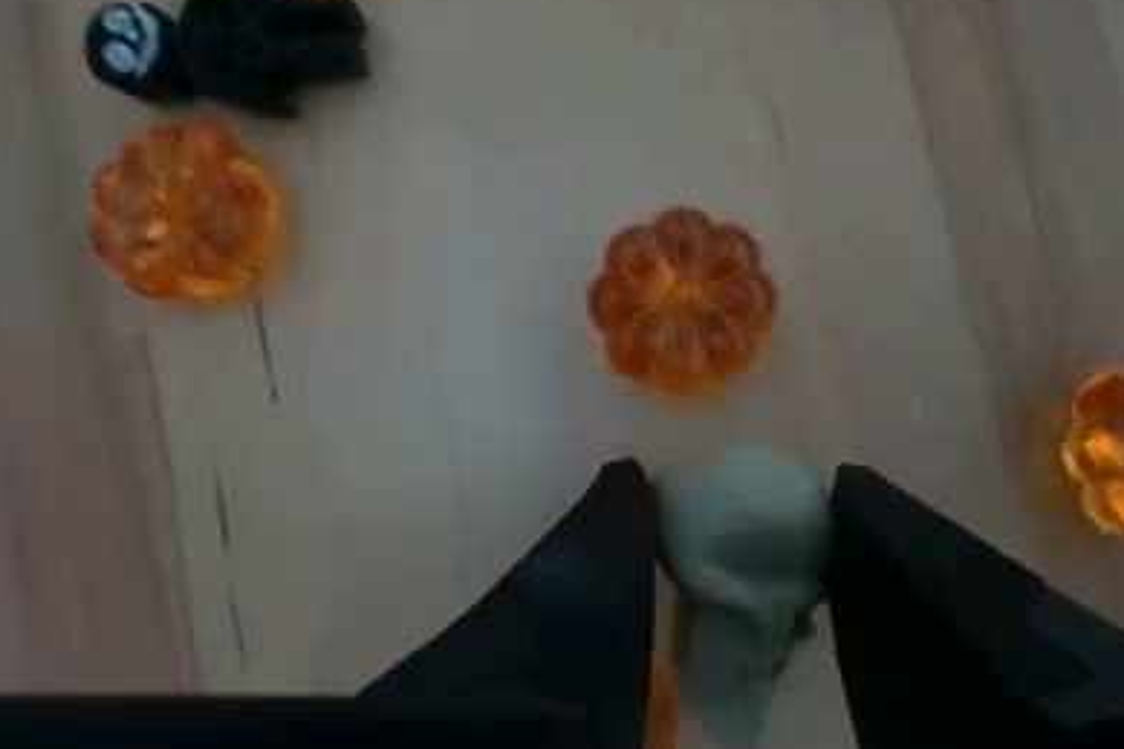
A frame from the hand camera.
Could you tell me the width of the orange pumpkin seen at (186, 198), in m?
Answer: 0.024
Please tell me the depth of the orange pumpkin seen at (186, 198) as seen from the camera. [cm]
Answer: 12.5
